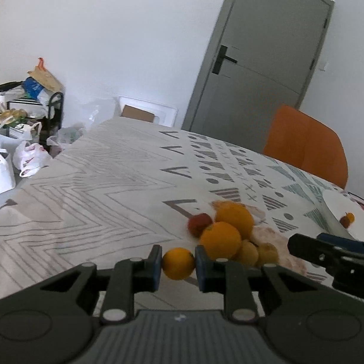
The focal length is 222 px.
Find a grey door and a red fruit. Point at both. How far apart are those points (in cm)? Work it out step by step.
Grey door: pixel (262, 71), depth: about 143.6 cm
Red fruit: pixel (200, 224), depth: about 22.1 cm
Difference across the image: about 119.3 cm
Depth difference = 143.6 - 22.1 = 121.5 cm
Straight-line distance = sqrt(difference across the image^2 + depth difference^2) = sqrt(119.3^2 + 121.5^2) = 170.3 cm
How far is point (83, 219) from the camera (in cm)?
19.7
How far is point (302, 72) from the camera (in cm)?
141.7
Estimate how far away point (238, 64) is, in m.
1.414
